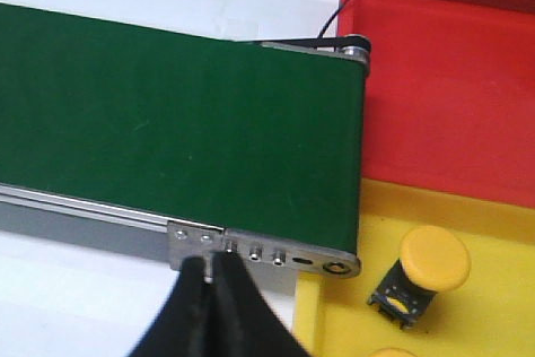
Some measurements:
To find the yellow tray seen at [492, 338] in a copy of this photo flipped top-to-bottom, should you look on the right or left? Right.
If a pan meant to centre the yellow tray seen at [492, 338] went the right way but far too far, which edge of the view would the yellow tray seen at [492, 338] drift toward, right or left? Left.
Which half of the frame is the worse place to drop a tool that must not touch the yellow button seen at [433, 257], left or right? Right.
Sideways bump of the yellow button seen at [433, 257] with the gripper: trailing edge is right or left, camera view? Left.
